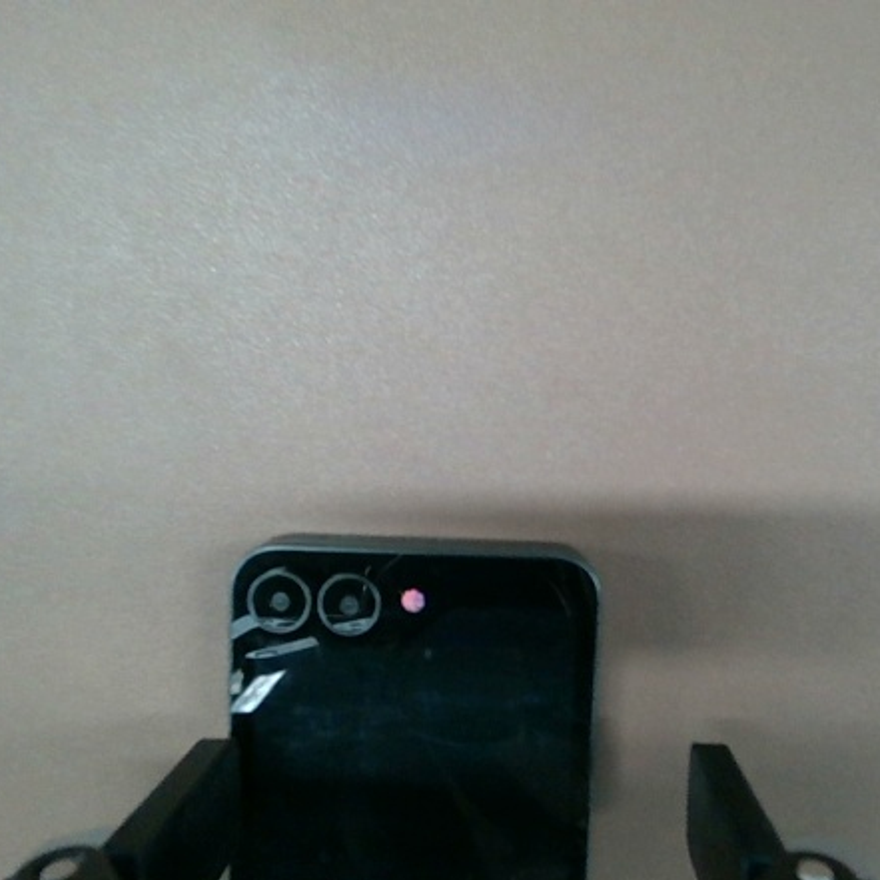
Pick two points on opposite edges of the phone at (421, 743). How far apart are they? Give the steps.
Physical span: about 6.7 cm
Opposite edges: (238, 743), (589, 743)
Span in the image = 589 - 238 = 351 px
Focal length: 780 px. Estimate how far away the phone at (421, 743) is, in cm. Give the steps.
Distance = focal length * physical span / span in the image = 780 * 6.7 / 351 = 14.9 cm
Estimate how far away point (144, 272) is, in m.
0.155
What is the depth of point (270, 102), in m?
0.153
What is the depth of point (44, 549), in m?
0.158
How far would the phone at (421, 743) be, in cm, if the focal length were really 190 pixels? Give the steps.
Distance = focal length * physical span / span in the image = 190 * 6.7 / 351 = 3.6 cm
